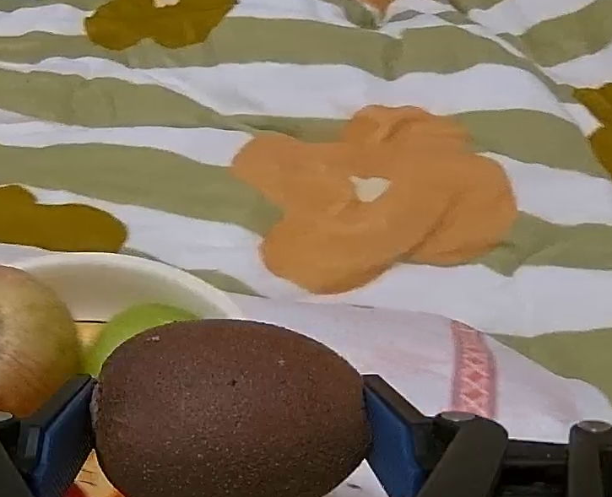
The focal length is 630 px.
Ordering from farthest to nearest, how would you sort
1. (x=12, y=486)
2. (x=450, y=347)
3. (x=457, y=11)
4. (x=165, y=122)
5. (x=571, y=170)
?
1. (x=457, y=11)
2. (x=165, y=122)
3. (x=571, y=170)
4. (x=450, y=347)
5. (x=12, y=486)

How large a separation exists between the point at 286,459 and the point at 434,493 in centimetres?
4.4

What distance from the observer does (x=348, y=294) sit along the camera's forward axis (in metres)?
0.544

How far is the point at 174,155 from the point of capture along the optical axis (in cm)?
64.1

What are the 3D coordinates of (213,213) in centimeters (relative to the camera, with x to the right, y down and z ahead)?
(-8.7, -3.4, 59.0)

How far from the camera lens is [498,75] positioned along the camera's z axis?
0.672m

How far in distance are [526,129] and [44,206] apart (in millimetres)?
510

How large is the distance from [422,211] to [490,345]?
0.295 m

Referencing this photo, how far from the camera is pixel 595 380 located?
0.443m

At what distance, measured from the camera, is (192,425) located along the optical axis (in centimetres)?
11.2

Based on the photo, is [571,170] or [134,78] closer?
[571,170]

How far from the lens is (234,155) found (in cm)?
64.3

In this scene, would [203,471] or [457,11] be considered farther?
[457,11]

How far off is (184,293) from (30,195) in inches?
18.13

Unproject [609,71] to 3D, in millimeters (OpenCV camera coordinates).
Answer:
(404, -226, 736)

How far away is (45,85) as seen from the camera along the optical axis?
0.753 meters

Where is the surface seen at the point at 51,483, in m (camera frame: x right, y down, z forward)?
(-0.042, 0.041, 0.096)

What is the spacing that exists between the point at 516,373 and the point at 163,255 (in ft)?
1.220

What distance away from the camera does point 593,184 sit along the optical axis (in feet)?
1.926

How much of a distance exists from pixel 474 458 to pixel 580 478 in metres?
0.016

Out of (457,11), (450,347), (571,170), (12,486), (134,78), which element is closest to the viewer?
(12,486)

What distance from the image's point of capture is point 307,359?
0.126 meters

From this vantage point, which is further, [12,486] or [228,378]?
[228,378]
